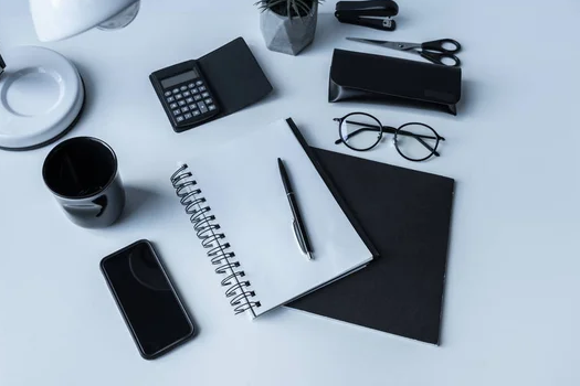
I'm curious how wide the black notebook cover @ (399, 247) is. (Unit: centimetres) Number only.
Answer:
21.4
will need to grip the spiral notebook @ (266, 221), how wide is it
(Unit: centimetres) Number only.
Answer:
17.5
Let me know the length of the scissors @ (423, 49). (Unit: centimetres) Number only.
Answer:
16.1
